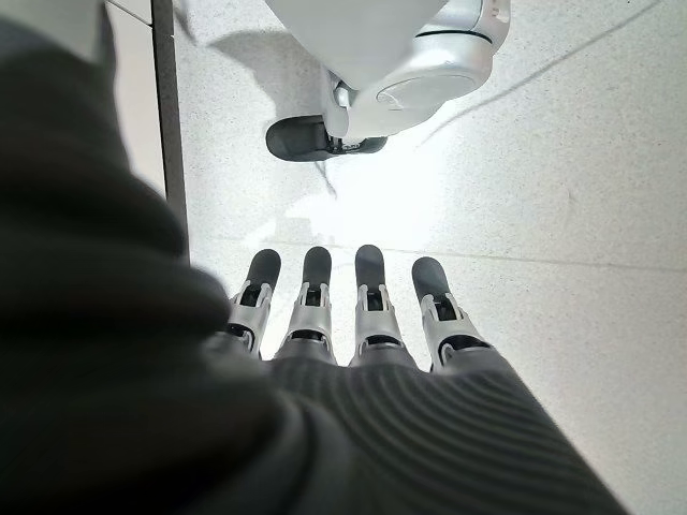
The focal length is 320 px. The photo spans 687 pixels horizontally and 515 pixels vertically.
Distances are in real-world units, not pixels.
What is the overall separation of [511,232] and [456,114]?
199 millimetres

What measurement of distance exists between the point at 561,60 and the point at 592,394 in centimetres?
53.9

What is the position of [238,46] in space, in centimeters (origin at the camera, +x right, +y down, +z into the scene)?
(-11.2, -30.9, 46.2)

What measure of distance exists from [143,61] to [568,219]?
0.622 meters

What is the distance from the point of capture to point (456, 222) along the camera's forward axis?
503 millimetres

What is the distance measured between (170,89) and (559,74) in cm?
55.6

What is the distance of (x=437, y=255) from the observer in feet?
1.705

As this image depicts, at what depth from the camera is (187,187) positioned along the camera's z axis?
20.51 inches

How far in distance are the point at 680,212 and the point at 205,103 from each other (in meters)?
0.727

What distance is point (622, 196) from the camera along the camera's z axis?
18.26 inches

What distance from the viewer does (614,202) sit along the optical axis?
1.533 feet

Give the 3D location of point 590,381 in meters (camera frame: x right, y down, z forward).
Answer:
(0.471, 0.208, 0.544)

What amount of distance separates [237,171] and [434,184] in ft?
1.011

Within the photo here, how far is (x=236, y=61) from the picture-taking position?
0.468 m

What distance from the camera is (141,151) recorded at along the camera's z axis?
39.6cm

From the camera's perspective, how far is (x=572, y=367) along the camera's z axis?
541 mm

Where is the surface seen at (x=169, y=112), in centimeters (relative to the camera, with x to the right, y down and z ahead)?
(-22.5, -22.7, 48.9)

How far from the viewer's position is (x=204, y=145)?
1.646 feet
